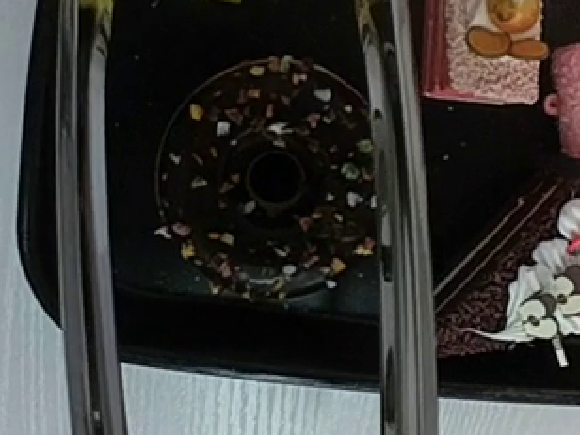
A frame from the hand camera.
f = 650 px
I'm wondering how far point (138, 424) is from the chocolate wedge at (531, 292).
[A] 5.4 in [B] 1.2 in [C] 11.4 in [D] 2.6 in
A
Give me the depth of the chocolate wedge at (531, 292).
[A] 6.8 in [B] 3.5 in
A
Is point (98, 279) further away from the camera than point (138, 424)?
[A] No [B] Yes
A
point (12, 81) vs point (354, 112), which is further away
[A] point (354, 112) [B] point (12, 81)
B
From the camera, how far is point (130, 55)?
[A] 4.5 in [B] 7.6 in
B
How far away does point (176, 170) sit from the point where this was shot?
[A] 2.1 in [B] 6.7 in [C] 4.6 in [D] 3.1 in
B
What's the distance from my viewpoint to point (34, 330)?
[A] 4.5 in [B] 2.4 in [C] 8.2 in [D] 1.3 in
C
